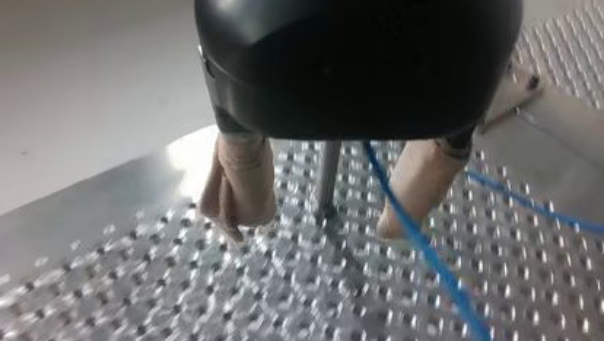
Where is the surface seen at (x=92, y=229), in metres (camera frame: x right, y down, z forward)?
(-0.128, 0.036, 0.273)

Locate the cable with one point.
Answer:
(423, 249)

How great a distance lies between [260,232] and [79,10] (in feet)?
1.078

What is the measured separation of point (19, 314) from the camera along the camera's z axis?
0.767ft

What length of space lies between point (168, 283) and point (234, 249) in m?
0.042

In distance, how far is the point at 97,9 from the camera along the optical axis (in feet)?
1.491

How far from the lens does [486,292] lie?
0.260m

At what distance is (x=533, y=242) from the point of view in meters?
0.286

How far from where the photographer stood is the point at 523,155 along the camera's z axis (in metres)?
0.343

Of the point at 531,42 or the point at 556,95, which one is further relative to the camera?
the point at 531,42

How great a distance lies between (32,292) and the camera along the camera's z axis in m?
0.243

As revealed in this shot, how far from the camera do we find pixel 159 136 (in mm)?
337

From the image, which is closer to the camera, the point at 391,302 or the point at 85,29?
the point at 391,302

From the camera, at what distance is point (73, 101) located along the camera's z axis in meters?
0.358

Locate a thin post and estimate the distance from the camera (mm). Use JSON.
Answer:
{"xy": [328, 175], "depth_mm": 268}

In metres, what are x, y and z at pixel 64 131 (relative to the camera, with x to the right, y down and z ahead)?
(-0.176, -0.029, 0.334)

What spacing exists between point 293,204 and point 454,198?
0.113m

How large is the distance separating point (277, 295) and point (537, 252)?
16.8 cm

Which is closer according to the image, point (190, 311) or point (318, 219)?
point (190, 311)
